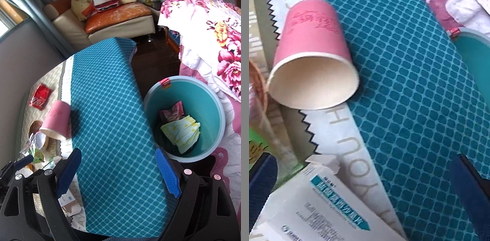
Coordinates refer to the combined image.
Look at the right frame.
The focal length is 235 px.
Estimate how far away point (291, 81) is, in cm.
18.1
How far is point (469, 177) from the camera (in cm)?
9.0
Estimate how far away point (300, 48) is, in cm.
15.6
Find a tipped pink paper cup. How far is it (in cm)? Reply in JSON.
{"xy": [311, 60], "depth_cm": 16.6}
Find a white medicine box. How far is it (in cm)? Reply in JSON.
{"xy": [341, 231], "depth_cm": 14.6}
